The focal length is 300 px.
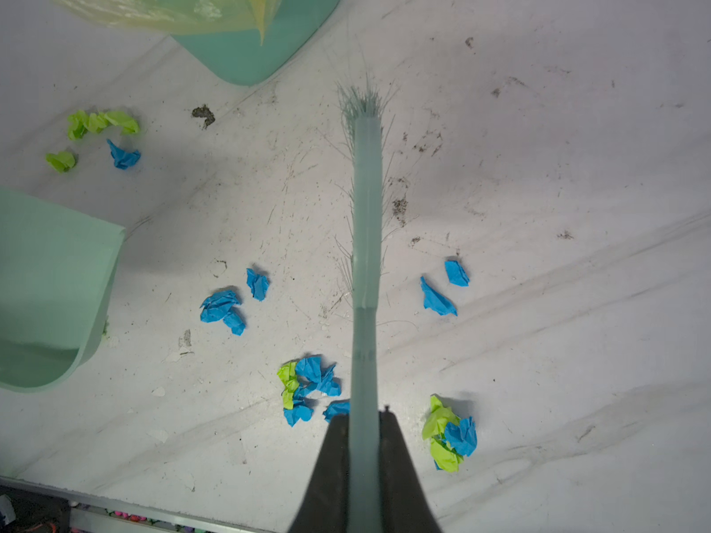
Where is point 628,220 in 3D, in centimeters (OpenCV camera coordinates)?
(24.7, -3.9, 26.6)

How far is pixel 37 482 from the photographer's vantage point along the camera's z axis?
394mm

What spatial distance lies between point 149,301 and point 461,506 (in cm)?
39.6

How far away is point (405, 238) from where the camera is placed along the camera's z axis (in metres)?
0.305

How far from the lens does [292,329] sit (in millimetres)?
328

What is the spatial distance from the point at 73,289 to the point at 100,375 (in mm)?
187

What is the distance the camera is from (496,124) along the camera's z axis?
28.9cm

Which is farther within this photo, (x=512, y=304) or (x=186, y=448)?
(x=186, y=448)

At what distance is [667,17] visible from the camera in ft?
0.855

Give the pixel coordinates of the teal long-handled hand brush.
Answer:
(366, 221)

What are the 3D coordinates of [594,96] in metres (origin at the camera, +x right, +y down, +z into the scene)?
(0.223, -0.149, 0.272)

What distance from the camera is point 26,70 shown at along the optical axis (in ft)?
1.342

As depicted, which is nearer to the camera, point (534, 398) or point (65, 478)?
point (534, 398)

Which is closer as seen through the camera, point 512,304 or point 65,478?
point 512,304

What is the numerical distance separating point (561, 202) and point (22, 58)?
69.6cm

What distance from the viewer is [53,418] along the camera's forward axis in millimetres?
390

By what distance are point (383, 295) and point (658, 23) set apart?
1.128 ft

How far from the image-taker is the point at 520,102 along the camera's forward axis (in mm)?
285
